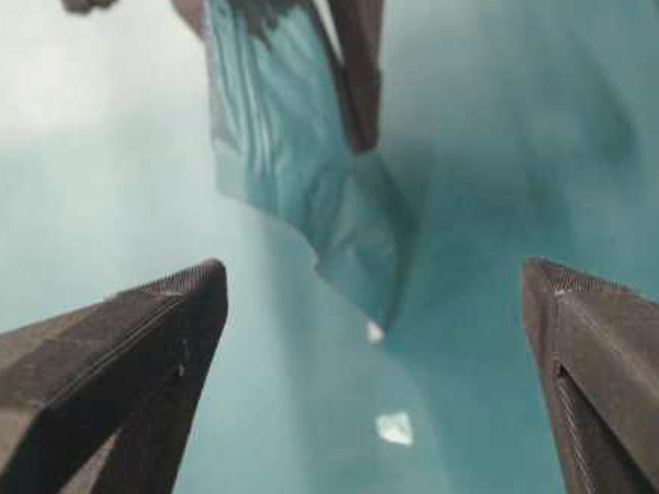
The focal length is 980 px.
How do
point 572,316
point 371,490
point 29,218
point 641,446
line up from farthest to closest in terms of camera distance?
1. point 29,218
2. point 371,490
3. point 572,316
4. point 641,446

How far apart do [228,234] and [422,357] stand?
96mm

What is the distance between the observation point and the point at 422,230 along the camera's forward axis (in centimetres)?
39.8

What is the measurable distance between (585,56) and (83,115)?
220 mm

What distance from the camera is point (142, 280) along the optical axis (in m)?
0.409

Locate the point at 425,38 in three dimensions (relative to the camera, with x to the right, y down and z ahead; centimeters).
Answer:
(4.2, -9.1, 42.7)

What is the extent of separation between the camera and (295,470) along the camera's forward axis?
1.230 feet

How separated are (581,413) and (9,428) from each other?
0.240 feet

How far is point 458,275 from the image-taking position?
39.0 centimetres

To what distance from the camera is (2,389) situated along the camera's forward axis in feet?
0.326

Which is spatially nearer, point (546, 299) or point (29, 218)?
point (546, 299)

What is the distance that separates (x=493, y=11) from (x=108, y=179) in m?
0.182

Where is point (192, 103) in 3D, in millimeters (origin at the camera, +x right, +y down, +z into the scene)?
(-60, -63, 433)

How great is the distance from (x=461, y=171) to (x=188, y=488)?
166 millimetres

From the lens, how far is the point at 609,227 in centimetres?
38.7

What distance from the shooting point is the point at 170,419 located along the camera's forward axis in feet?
0.462

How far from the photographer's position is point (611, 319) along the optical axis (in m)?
0.114

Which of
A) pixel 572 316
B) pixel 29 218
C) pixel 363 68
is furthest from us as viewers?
pixel 29 218

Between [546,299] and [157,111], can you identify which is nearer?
[546,299]

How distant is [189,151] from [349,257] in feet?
0.466

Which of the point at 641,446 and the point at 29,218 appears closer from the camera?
the point at 641,446

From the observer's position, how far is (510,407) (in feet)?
1.214

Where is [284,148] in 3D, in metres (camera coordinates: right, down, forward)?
(-0.009, -0.020, 0.203)
